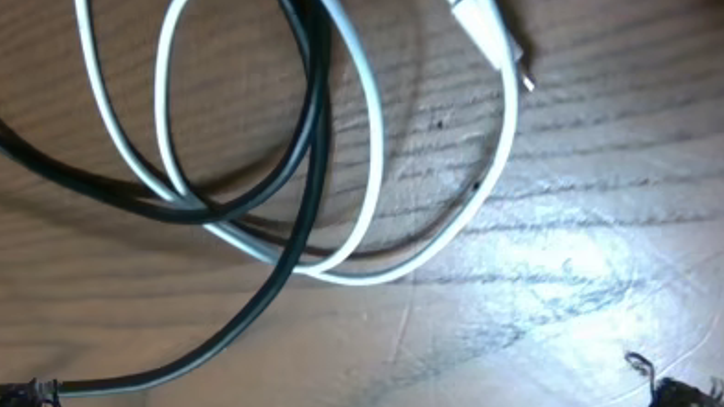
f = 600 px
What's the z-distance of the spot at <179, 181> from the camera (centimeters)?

17.0 centimeters

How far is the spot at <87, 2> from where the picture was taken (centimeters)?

15.4 centimeters

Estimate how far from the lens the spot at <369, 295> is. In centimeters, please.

17.2 centimeters

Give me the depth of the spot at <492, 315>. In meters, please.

0.164 meters

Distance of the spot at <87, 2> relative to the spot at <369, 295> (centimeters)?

11.0 centimeters

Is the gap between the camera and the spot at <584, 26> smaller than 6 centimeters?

no

